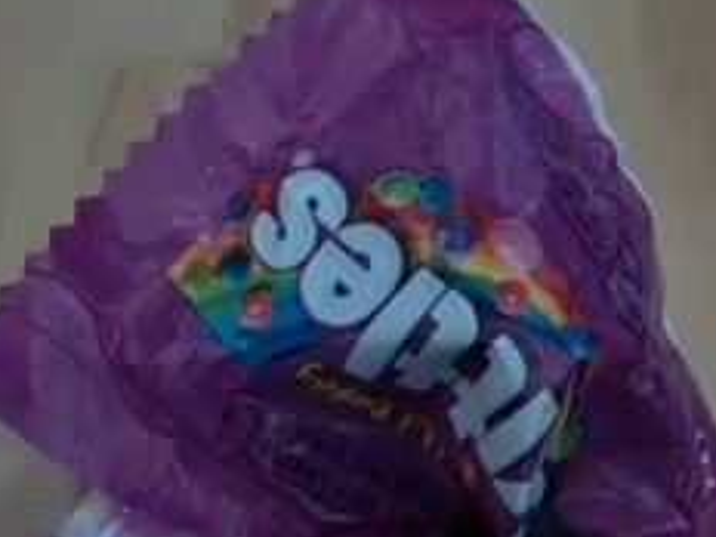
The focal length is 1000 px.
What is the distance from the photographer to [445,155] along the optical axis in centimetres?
10.3

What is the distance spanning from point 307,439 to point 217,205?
0.086ft

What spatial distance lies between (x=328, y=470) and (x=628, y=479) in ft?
0.108

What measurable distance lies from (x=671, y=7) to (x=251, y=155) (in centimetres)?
22.0

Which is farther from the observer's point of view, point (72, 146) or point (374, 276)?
point (72, 146)

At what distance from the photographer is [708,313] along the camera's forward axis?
0.281 metres

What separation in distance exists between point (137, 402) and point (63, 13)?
229mm

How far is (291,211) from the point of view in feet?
0.340

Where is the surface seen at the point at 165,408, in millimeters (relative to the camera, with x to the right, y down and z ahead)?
(-20, 15, 106)

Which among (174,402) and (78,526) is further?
(78,526)

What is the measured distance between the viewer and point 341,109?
107 millimetres

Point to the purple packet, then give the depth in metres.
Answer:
(371, 362), 0.100 metres

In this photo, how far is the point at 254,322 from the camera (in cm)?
10.2

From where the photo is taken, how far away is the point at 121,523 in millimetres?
267

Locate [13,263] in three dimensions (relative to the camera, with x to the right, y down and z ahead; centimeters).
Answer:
(-10.1, -0.1, 29.8)

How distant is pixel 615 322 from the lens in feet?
0.333

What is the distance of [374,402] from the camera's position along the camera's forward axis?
0.328 feet

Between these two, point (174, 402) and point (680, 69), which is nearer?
point (174, 402)
